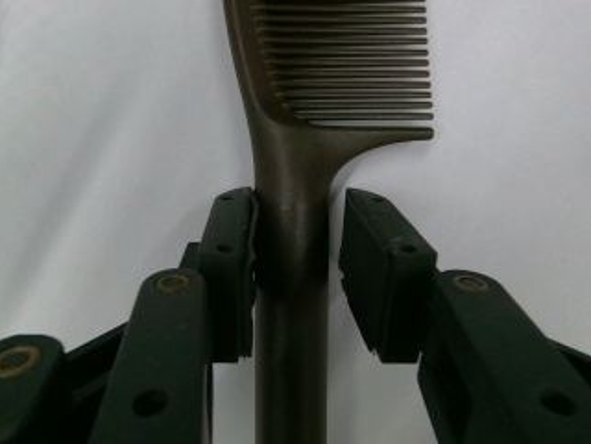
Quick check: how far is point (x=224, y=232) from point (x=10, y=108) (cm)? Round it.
approximately 8 cm

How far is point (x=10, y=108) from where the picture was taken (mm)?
approximately 105 mm

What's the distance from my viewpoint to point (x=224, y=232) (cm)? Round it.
approximately 8 cm

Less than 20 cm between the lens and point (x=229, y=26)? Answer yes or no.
yes

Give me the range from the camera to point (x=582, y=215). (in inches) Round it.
approximately 4 in

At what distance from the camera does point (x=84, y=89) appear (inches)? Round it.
approximately 4 in

